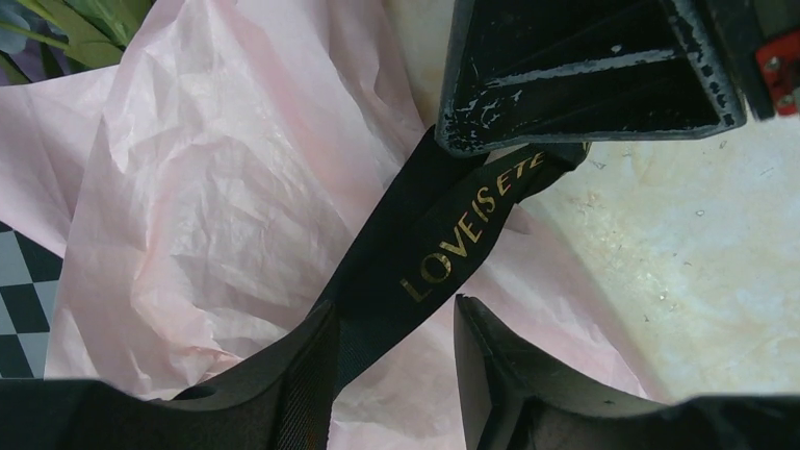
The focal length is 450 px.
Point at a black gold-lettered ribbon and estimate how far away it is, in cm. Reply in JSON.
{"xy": [426, 239], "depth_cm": 14.3}
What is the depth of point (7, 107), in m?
0.163
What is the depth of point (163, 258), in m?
0.159
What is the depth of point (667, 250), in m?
0.197
